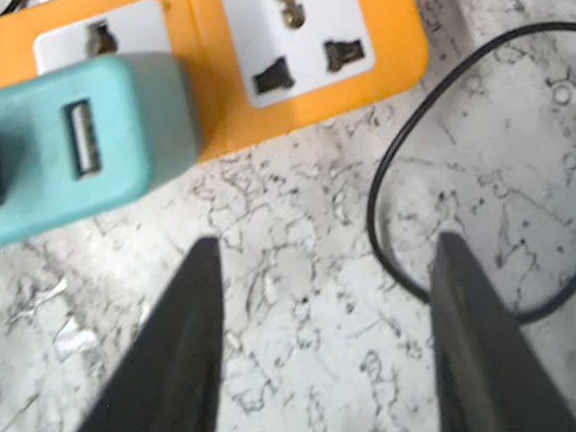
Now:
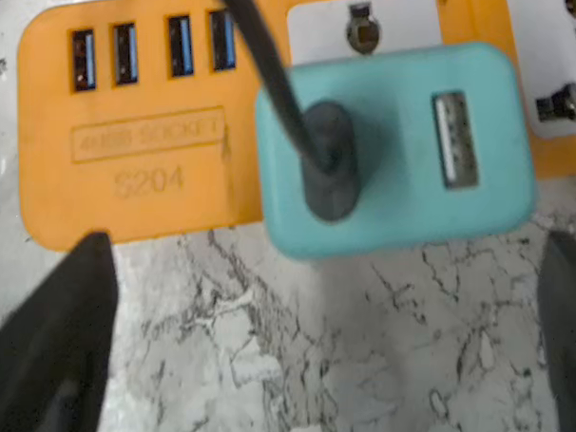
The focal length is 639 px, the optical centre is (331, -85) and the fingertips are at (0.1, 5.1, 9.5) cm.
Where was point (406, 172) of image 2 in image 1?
[41, 173]
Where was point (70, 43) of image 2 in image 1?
out of view
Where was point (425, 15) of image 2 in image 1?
[154, 22]
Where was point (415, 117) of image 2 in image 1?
[49, 127]
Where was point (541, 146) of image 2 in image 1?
[252, 116]
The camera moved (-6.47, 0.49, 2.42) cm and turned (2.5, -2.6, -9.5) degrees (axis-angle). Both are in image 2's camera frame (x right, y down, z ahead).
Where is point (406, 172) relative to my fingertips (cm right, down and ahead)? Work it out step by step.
In image 1: (41, 173)
Lens distortion: small
Corrected for the turn = (41, 173) rotated by (-2.5, 2.6, 9.5) degrees = (30, 151)
Parallax in x = 30 - 406 = -376 px
Pixels from centre = 30 - 331 = -301 px
Depth = (focal length * move right - pixels from centre * move ahead) / parallax = (639 * (-6.47) - (-301) * 2.42) / (-376) = (-4134.33 - (-728.42)) / (-376) = -3405.91 / (-376) = 9.1 cm
Right of the camera ~ 1.1 cm
Down from the camera ~ 3.4 cm
From the fingertips = (right, down, depth) - fingertips = (1.1, 3.4, 9.1) - (0.1, 5.1, 9.5) = (1.0, -1.7, -0.4) cm
Between the fingers? maybe
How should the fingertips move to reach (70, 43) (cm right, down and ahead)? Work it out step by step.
In image 1: out of view, so can't triangulate
Depth ~ 14.6 cm
Right of the camera ~ -6.0 cm
Down from the camera ~ 2.7 cm
From the fingertips = (right, down, depth) - fingertips = (-6.0, 2.7, 14.6) - (0.1, 5.1, 9.5) = (-6.1, -2.4, 5.1) cm
Between the fingers? no
